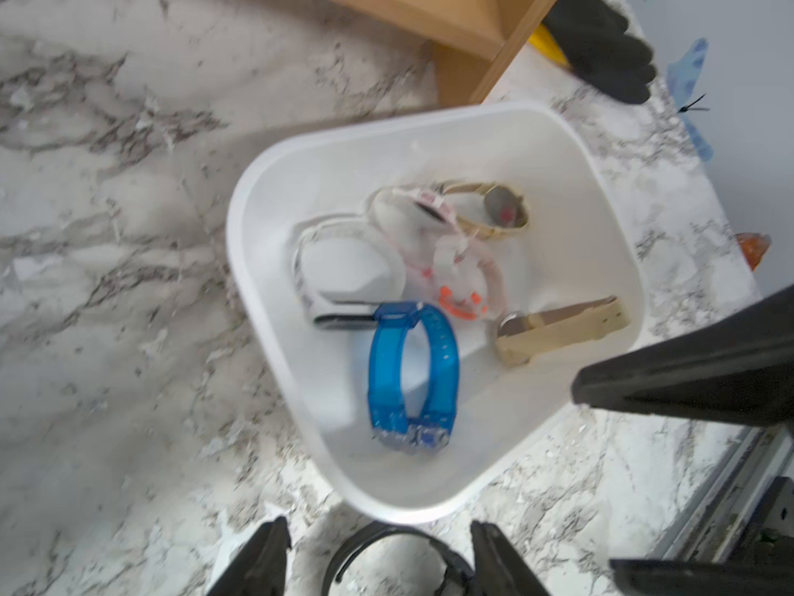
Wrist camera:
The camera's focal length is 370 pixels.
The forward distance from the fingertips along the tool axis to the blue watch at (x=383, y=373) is 9 centimetres.
